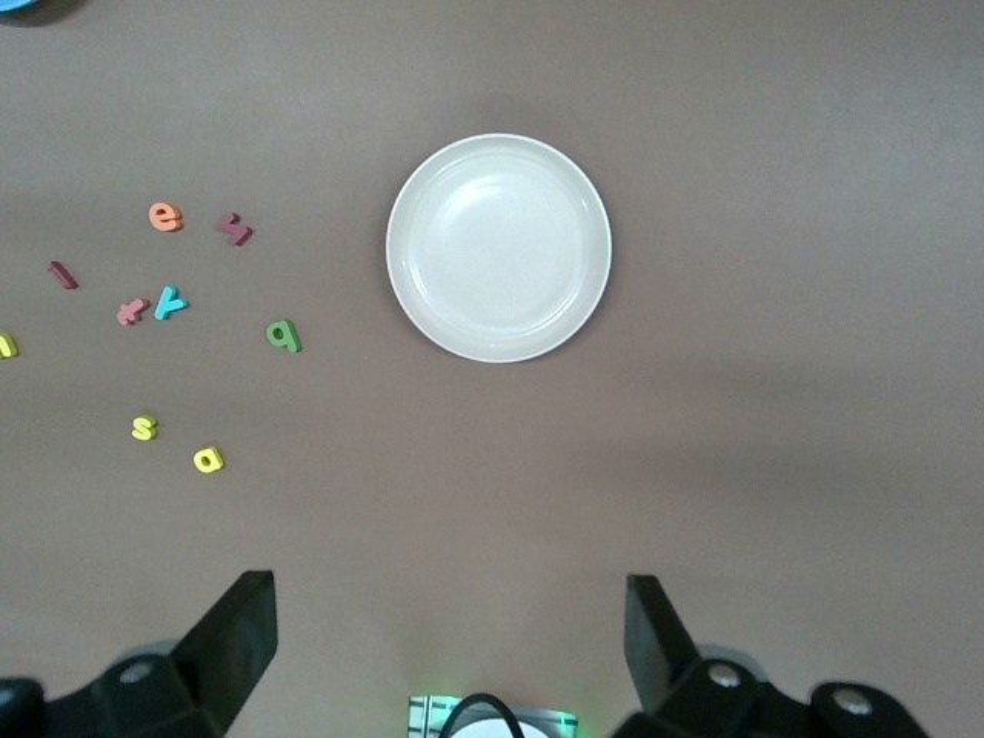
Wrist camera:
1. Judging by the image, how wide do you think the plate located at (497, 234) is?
Around 19.8 cm.
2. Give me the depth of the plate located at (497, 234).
Around 54.0 cm.
